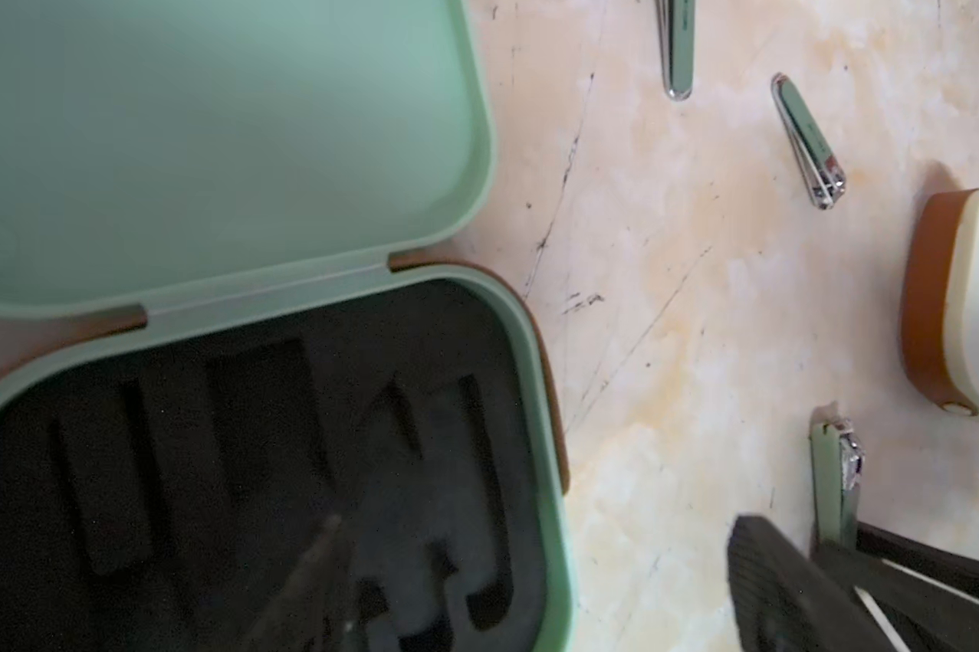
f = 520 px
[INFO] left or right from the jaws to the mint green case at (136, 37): left
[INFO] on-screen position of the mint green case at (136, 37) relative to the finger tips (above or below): above
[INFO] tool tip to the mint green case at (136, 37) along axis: 4.5 cm
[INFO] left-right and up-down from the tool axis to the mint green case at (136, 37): left 7.7 cm, up 7.8 cm
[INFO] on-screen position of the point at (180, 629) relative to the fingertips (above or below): below
